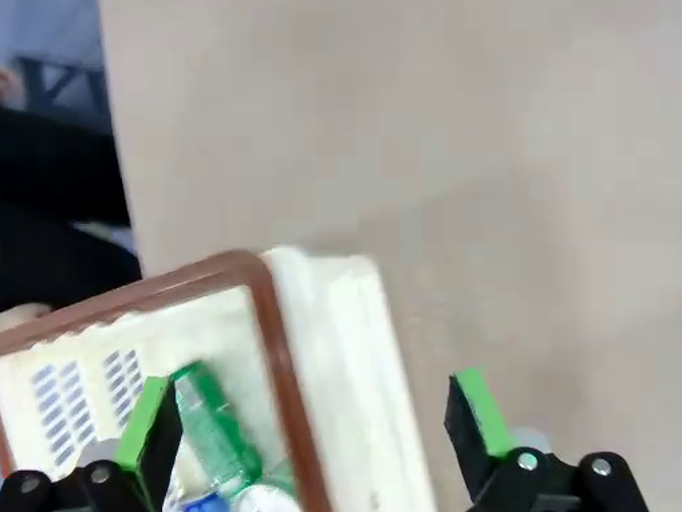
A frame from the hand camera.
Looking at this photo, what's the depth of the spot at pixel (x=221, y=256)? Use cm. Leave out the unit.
20.7

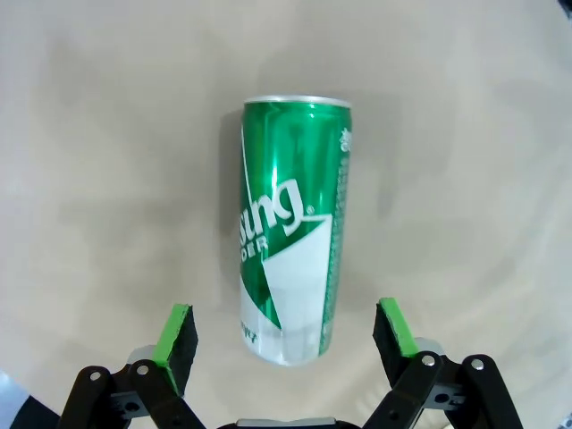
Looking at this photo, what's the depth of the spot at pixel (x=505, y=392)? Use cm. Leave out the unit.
7.0

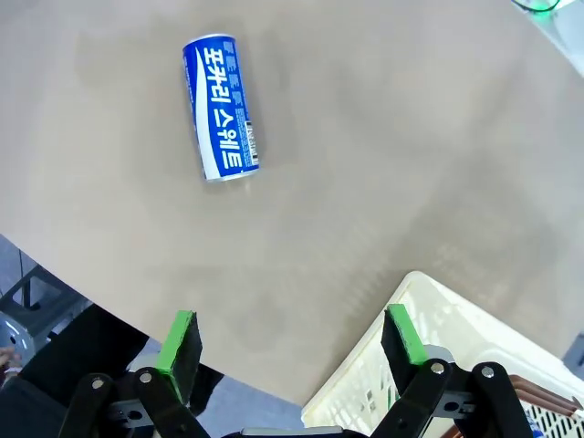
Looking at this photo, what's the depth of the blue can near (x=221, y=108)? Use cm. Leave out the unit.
26.5

